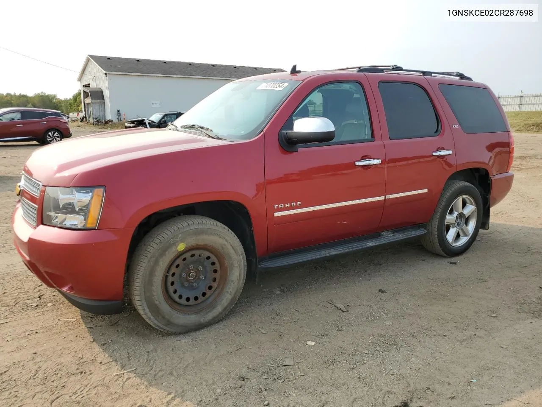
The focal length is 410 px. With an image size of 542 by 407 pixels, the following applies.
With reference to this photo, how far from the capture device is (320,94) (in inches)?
143

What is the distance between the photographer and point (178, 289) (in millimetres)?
3035

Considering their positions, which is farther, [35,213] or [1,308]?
[1,308]

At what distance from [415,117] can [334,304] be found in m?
2.05

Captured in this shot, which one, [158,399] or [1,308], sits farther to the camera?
[1,308]

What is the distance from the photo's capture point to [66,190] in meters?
2.63

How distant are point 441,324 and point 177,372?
2.08m

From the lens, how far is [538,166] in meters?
11.3

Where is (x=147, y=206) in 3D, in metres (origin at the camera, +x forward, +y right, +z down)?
(2.73, -0.83, 0.02)

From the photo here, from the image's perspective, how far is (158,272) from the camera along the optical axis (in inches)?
112

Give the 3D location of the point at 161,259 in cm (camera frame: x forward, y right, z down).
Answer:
(285, -76, 39)

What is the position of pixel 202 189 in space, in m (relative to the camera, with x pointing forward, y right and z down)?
(2.91, -0.49, -0.10)

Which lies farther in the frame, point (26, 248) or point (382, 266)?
point (382, 266)

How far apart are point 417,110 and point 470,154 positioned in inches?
34.4

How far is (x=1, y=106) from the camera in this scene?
193 feet

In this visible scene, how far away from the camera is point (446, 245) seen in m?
4.60

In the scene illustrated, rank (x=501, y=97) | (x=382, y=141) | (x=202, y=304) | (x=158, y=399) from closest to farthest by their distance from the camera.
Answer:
(x=158, y=399)
(x=202, y=304)
(x=382, y=141)
(x=501, y=97)

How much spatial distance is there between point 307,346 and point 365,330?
525mm

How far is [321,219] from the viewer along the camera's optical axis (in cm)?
355

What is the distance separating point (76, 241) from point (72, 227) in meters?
0.11

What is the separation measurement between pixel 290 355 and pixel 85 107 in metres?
38.9

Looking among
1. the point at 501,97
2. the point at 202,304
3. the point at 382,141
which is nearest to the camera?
the point at 202,304

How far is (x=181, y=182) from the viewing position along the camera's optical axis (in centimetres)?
284
